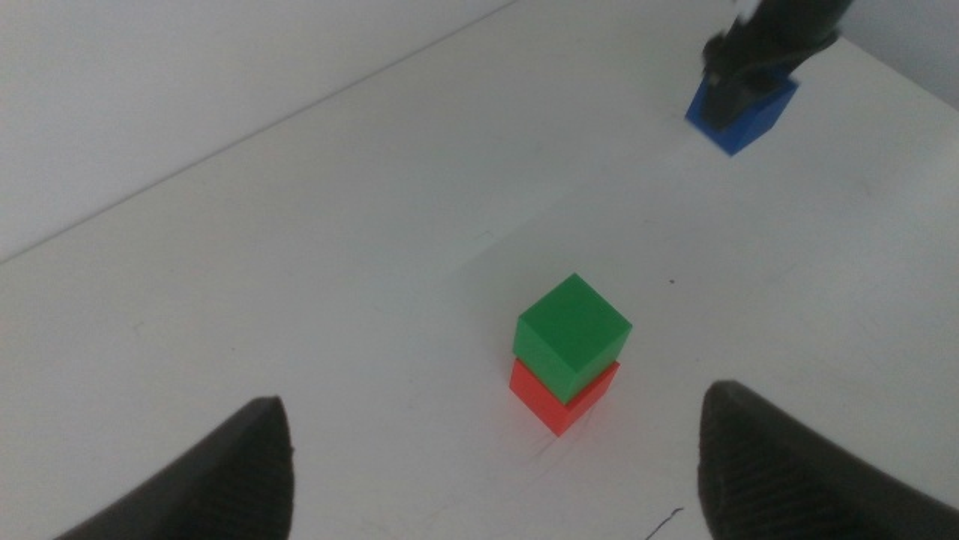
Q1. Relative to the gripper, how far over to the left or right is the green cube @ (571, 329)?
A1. 0.051 metres right.

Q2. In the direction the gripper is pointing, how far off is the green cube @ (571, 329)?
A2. Approx. 0.261 metres.

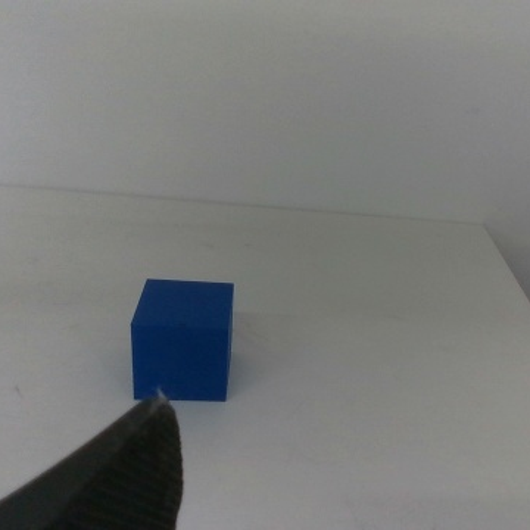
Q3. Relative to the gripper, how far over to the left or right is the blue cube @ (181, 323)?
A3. 0.098 metres left.

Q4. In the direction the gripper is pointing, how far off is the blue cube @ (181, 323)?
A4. Approx. 0.229 metres.

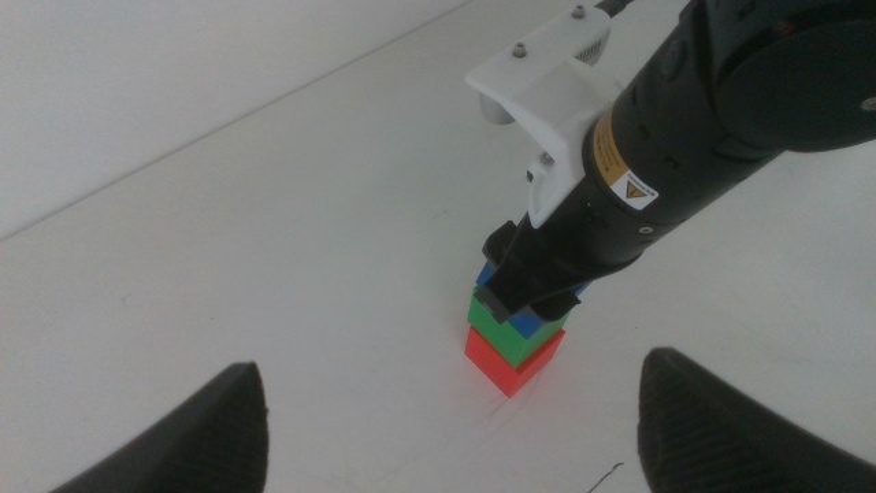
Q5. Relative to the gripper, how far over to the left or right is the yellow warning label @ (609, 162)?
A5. 0.063 metres right.

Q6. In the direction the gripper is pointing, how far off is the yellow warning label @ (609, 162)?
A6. Approx. 0.136 metres.

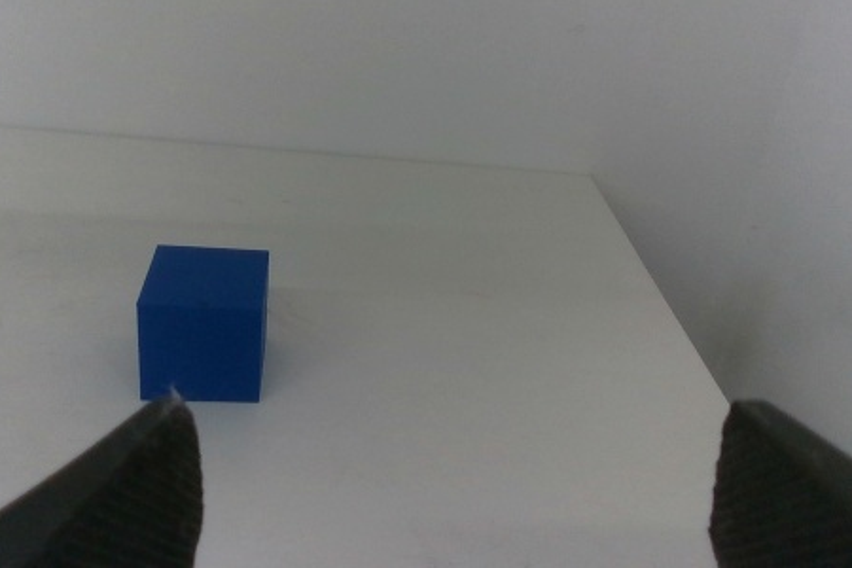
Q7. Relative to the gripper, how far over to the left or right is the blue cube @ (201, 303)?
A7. 0.098 metres left.

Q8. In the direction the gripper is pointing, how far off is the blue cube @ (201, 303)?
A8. Approx. 0.228 metres.

